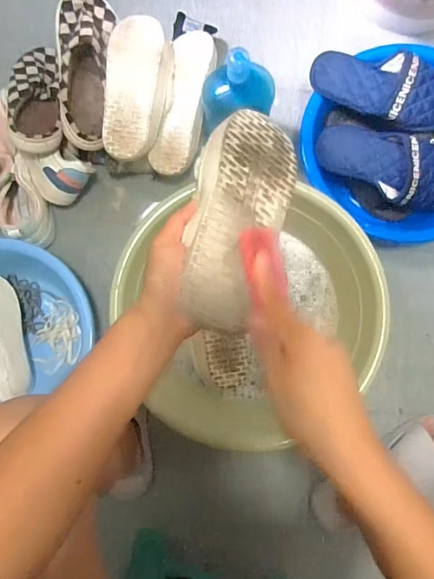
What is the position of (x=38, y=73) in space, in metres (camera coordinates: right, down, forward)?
(-0.319, -0.385, 0.762)

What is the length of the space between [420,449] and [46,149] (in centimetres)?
78.9

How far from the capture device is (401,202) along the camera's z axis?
2.360ft

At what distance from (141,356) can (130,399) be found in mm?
34

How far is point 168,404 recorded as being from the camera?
2.231ft

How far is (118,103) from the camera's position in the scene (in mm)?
695

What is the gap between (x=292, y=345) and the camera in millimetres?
321

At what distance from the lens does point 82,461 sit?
322 mm

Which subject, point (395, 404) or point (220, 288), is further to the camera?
point (395, 404)

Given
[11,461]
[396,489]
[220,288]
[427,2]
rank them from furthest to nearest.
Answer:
1. [427,2]
2. [220,288]
3. [11,461]
4. [396,489]

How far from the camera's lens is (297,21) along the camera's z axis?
827 millimetres

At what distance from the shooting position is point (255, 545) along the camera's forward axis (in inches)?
30.28

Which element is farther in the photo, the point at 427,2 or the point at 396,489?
the point at 427,2

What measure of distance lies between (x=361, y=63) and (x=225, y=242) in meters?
0.538

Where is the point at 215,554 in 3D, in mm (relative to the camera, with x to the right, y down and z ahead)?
(-1, 449, 766)

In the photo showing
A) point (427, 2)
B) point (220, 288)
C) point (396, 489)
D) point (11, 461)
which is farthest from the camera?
point (427, 2)

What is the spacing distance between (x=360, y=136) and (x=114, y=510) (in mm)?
755

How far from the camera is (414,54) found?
69.3cm

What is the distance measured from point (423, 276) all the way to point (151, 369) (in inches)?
24.11

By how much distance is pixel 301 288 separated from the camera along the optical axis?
2.508 feet

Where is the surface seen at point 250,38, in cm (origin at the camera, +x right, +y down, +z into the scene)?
(6.6, -49.1, 82.5)

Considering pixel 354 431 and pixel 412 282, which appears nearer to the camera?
pixel 354 431

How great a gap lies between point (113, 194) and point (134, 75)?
0.236 m
